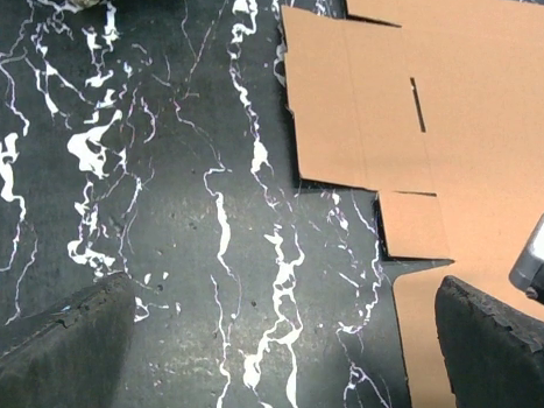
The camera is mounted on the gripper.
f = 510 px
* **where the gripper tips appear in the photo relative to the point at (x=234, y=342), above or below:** Above
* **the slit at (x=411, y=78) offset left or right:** Right: 11.4 cm
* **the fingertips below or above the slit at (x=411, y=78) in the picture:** Below
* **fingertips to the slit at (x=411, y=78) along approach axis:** 31.9 cm
